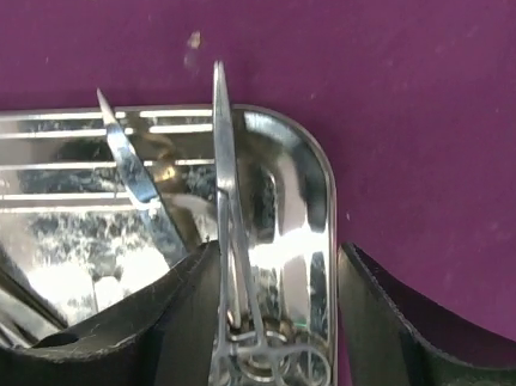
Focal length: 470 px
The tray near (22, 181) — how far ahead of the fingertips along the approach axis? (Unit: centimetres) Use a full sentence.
In the gripper's forward direction, the gap from the tips to the tray measures 4.0 cm.

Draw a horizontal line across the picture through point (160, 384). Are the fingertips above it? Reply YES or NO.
YES.

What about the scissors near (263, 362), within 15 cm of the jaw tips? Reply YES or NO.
YES

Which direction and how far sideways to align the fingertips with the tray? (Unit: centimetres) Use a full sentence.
The lateral offset of the tray from the gripper fingertips is 10.1 cm to the left.

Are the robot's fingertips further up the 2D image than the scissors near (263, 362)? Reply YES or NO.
YES.

